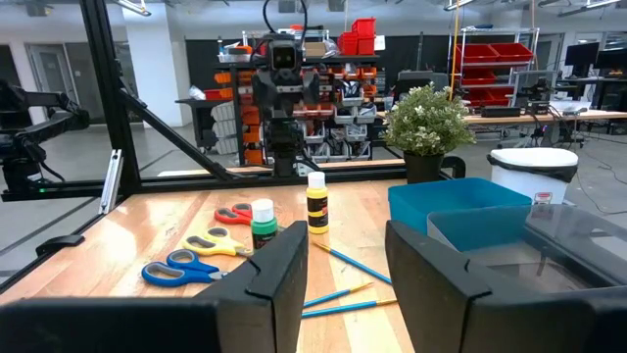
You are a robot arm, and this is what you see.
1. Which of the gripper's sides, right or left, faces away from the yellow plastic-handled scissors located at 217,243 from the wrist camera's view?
right
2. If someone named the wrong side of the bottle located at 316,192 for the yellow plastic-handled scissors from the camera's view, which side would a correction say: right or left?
left
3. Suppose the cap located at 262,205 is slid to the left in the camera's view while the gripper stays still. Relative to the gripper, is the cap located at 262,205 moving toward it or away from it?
away from it
